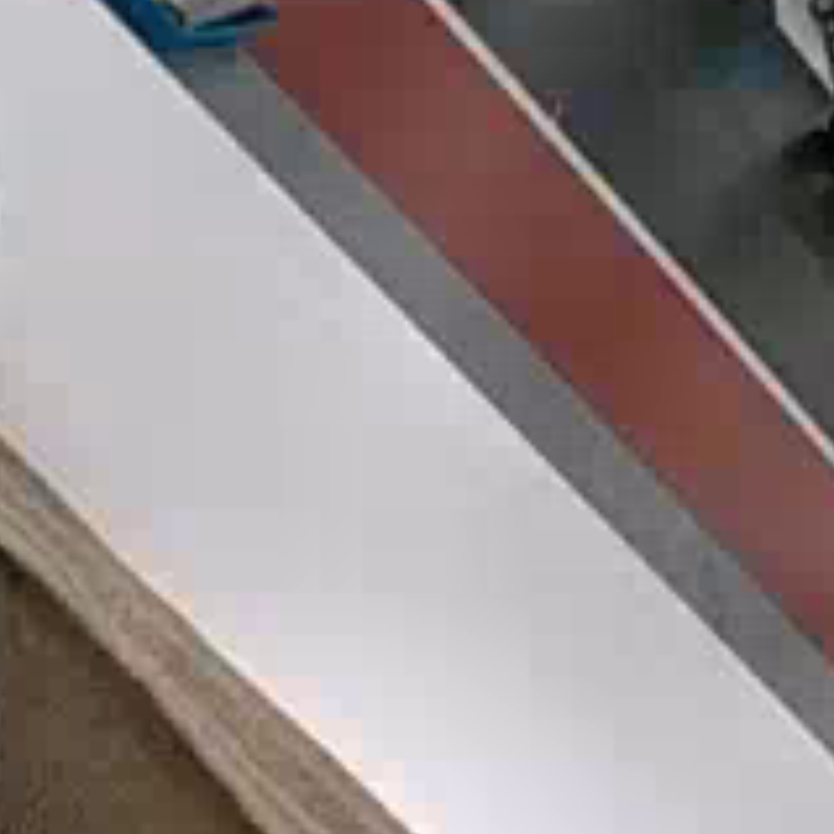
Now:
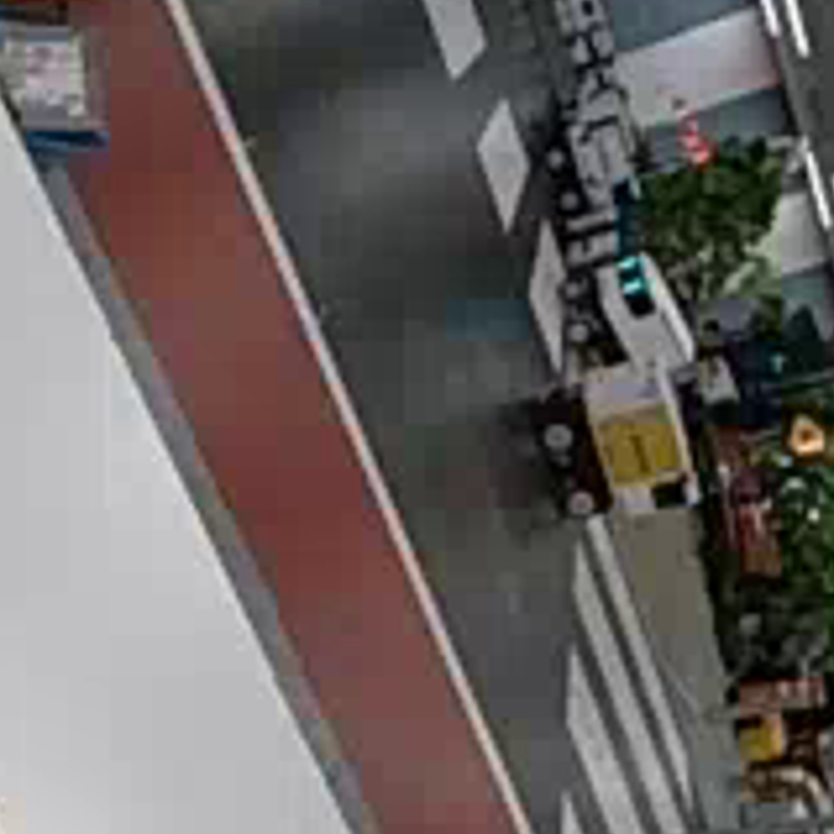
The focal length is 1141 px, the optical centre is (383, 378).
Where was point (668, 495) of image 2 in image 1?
out of view
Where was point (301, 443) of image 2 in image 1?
[575, 248]
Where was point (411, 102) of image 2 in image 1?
out of view
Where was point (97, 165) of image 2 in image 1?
[274, 38]
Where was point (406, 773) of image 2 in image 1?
[786, 542]
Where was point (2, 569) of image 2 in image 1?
[141, 393]
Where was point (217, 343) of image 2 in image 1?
[457, 176]
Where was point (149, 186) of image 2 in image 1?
[338, 43]
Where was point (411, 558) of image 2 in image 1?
[728, 330]
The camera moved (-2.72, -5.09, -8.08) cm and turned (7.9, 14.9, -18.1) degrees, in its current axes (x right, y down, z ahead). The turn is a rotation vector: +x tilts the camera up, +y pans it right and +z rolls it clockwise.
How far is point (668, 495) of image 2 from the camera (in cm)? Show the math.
Match in image 1: out of view, so can't triangulate
Depth by eye ≈ 566.0 cm
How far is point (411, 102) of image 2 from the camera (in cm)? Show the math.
Match in image 1: out of view, so can't triangulate
Depth by eye ≈ 527.6 cm
